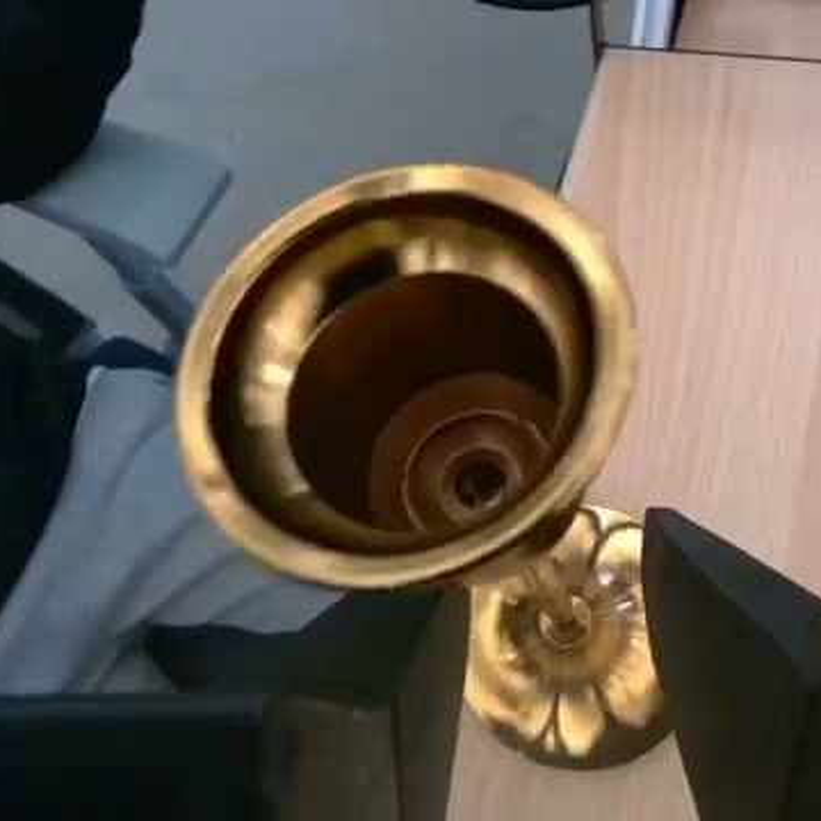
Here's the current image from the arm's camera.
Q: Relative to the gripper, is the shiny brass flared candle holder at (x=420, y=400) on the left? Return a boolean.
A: True
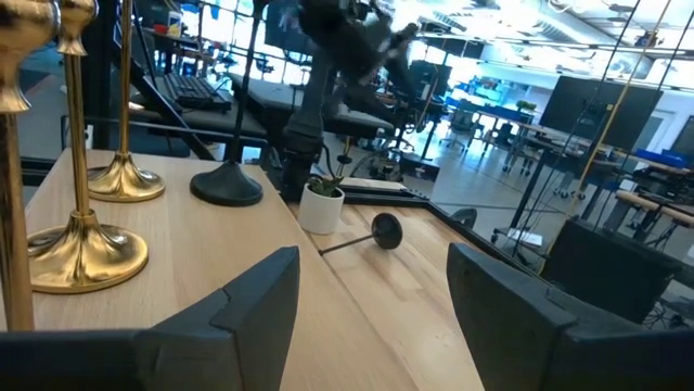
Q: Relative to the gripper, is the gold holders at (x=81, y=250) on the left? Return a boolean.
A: True
